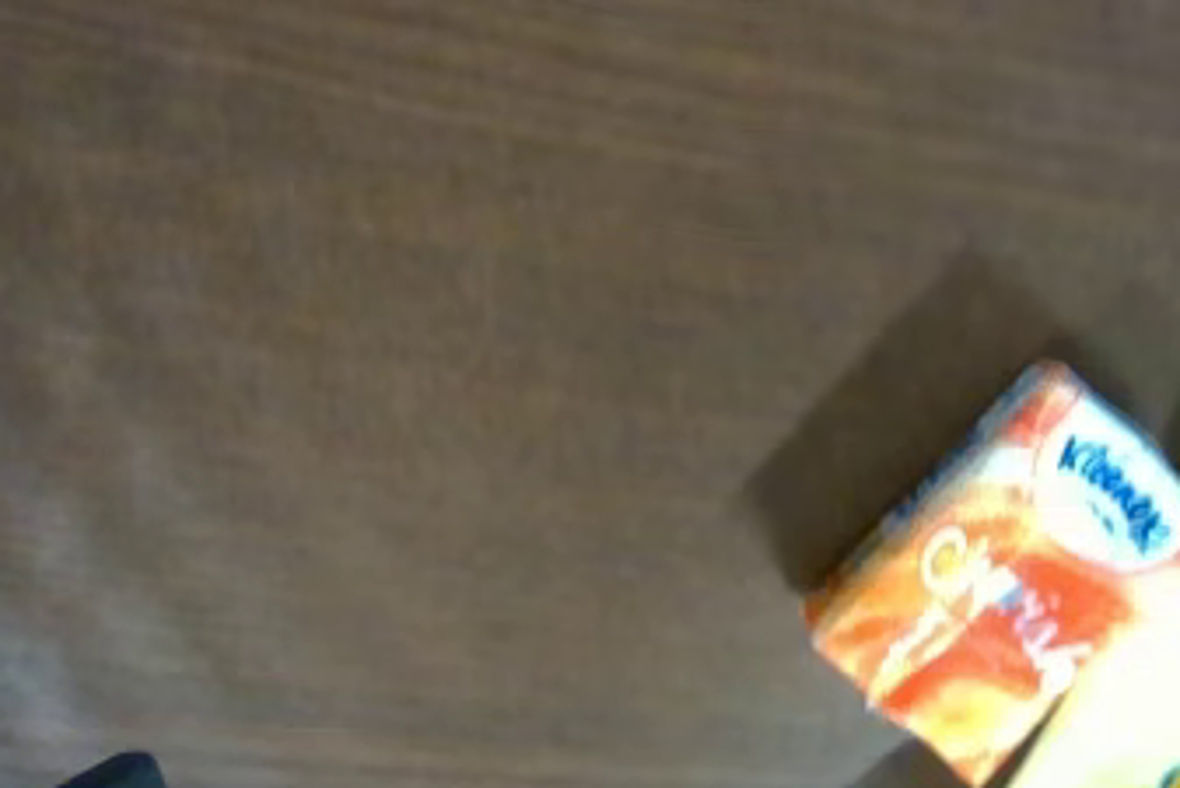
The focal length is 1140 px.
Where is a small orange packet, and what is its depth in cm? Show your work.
Position in the image: (978, 597)
Opposite edges: (878, 709), (1146, 441)
Span in the image = sqrt((1146 - 878)^2 + (709 - 441)^2) = 379 px
True span: about 7.6 cm
Depth = focal length * true span / span in the image = 1140 * 7.6 / 379 = 22.9 cm
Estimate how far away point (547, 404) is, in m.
0.25
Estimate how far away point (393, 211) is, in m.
0.24
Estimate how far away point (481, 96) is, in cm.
23.3
